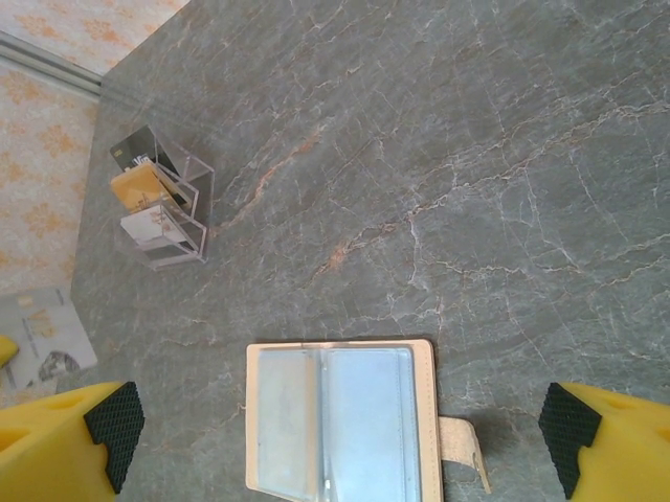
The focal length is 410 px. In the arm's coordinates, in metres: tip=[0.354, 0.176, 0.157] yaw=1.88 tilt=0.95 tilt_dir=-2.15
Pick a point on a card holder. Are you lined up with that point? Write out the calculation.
Card holder: pixel (356, 408)
Going straight down, the gripper lands at: (532, 371)
Error right in the image ≈ -0.102 m
Error up in the image ≈ -0.025 m
Image right, in the arm's axes = (cos(yaw), sin(yaw)) = (cos(1.88), sin(1.88)) = (-0.304, 0.953)
Image up, in the arm's axes = (-sin(yaw), cos(yaw)) = (-0.953, -0.304)
Move = error right × image right + error up × image up = -0.102 × (-0.304, 0.953) + (-0.025) × (-0.953, -0.304) = (0.055, -0.090) m
Target = tip + move = (0.354, 0.176) + (0.055, -0.090) = (0.409, 0.086) m
Length of the move = √(0.055² + (-0.090)²) = 0.105 m
Lined up (within 0.02 m)? 0.105 ≥ 0.02, so no
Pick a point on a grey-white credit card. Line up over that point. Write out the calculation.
Grey-white credit card: pixel (42, 335)
Going straight down, the gripper lands at: (532, 371)
Error right in the image ≈ -0.301 m
Error up in the image ≈ 0.018 m
Image right, in the arm's axes = (cos(yaw), sin(yaw)) = (cos(1.88), sin(1.88)) = (-0.304, 0.953)
Image up, in the arm's axes = (-sin(yaw), cos(yaw)) = (-0.953, -0.304)
Move = error right × image right + error up × image up = -0.301 × (-0.304, 0.953) + 0.018 × (-0.953, -0.304) = (0.074, -0.292) m
Target = tip + move = (0.354, 0.176) + (0.074, -0.292) = (0.428, -0.116) m
Length of the move = √(0.074² + (-0.292)²) = 0.301 m
Lined up already (within 0.02 m)? 0.301 ≥ 0.02, so no
